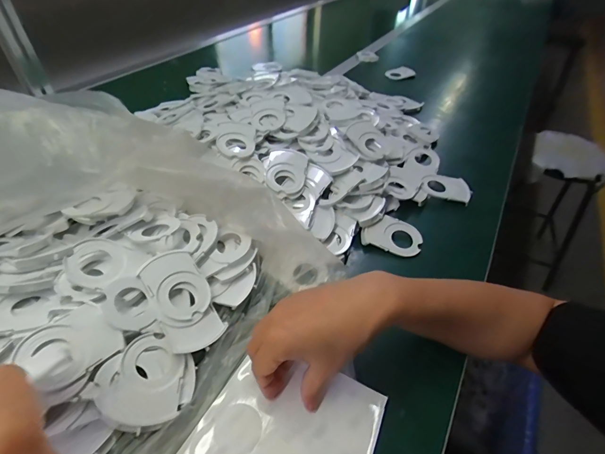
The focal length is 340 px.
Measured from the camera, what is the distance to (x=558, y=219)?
1.44 meters

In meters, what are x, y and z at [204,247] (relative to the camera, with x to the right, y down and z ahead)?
(-0.112, 0.023, 0.386)

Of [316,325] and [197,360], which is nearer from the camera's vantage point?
[316,325]

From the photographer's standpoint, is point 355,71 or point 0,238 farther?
point 355,71

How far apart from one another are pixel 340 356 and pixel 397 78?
82.8 centimetres

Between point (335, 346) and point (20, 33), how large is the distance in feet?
2.71

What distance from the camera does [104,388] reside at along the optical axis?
281 mm

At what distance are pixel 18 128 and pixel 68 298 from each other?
0.16 m

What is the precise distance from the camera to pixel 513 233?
1.57 m

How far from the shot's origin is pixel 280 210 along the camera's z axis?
383mm

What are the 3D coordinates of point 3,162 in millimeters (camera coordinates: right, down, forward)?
(-282, -61, 317)

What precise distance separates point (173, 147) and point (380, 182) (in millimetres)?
272

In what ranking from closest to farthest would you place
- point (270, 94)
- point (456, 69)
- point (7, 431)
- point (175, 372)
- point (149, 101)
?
point (7, 431)
point (175, 372)
point (270, 94)
point (149, 101)
point (456, 69)

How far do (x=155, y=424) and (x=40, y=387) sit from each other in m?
0.09

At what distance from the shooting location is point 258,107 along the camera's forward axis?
0.54 meters

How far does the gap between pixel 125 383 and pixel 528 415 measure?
3.086ft

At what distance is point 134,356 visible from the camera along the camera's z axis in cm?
30.5

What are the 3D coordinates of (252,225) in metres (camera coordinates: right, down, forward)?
(-0.058, -0.002, 0.390)

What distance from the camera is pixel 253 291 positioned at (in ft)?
1.23

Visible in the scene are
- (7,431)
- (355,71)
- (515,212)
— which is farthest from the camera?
(515,212)

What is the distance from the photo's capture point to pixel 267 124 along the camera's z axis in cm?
52.2

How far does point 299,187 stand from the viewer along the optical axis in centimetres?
46.1

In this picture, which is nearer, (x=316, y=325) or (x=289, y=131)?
(x=316, y=325)
